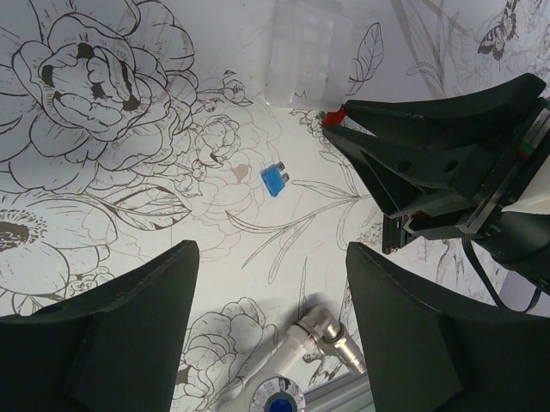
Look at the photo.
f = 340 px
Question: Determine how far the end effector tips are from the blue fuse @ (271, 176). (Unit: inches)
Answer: around 3.6 inches

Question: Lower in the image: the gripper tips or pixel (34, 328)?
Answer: pixel (34, 328)

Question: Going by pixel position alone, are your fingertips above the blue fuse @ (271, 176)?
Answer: no

